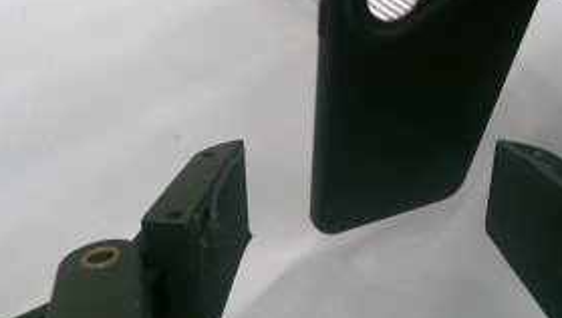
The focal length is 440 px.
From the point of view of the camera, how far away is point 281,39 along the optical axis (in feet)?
0.97

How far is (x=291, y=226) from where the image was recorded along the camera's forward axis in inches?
8.71

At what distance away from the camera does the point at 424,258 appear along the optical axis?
0.23m

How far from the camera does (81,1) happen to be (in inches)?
11.04

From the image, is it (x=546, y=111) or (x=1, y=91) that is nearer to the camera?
(x=1, y=91)

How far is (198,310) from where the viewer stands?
0.250 feet

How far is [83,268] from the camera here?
0.07 m

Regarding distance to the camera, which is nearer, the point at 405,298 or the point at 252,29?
the point at 405,298

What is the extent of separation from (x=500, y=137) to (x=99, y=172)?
0.25m

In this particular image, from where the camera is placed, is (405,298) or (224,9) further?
(224,9)

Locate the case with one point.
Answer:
[411, 97]

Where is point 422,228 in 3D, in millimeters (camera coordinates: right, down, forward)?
(78, 39, 235)

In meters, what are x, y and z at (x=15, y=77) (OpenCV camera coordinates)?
(-0.136, -0.042, 0.240)

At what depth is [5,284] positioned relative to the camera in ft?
0.60

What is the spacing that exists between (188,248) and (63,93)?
0.653ft

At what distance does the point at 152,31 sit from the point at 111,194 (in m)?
0.12

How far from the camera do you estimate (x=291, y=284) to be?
0.672 ft

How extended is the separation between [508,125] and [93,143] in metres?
0.26
